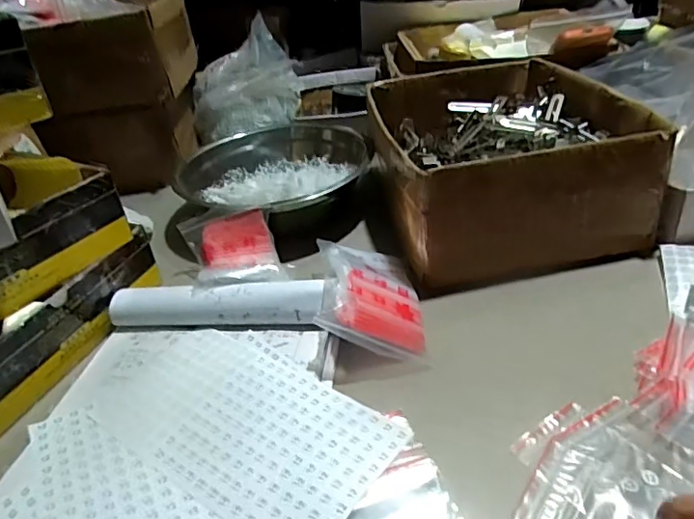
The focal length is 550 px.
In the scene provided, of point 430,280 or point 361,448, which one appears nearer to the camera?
point 361,448

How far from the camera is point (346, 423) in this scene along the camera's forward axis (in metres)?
0.407

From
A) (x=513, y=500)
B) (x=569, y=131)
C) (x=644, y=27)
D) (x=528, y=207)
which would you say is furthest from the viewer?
(x=644, y=27)

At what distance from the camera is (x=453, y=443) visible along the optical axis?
1.288 feet

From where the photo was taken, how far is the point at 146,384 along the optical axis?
466 mm

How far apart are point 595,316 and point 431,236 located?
0.161 metres

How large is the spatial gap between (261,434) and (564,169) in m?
0.350

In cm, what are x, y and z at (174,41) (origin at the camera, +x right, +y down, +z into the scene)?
(-24.1, -30.3, 76.5)

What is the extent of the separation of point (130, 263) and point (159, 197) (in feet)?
0.894

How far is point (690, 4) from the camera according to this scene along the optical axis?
708 mm

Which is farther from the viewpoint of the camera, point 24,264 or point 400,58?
point 400,58

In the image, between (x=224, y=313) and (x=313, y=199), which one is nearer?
(x=224, y=313)

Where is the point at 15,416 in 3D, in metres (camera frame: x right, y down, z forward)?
(-0.270, 0.128, 0.453)

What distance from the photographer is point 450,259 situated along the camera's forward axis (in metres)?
0.528

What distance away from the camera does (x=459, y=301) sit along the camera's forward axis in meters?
0.533

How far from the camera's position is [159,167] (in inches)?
32.59

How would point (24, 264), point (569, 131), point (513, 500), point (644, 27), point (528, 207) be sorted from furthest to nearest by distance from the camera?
point (644, 27) > point (569, 131) > point (528, 207) > point (24, 264) > point (513, 500)

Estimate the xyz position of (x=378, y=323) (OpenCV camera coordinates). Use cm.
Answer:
(2.6, 5.3, 45.9)

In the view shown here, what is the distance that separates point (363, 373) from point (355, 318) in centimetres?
4.8

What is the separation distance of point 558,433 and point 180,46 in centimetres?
70.5

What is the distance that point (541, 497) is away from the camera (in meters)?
0.354

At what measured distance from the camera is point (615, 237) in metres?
0.542

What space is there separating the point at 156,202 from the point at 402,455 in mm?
558
